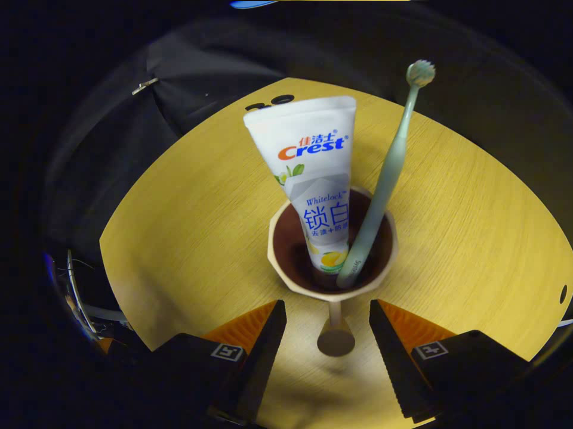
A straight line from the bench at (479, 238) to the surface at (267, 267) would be two hundred ninety-one millimetres long.
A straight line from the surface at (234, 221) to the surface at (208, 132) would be three hundred eleven millimetres long.
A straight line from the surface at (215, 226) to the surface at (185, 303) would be one hundred forty-five millimetres long.
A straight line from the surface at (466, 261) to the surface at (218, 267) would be three hundred thirty millimetres long.
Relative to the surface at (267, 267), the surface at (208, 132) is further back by one hundred eighty-eight millimetres.
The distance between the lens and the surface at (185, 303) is two hundred thirty-five millimetres.
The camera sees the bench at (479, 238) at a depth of one hundred fifty-eight millimetres.
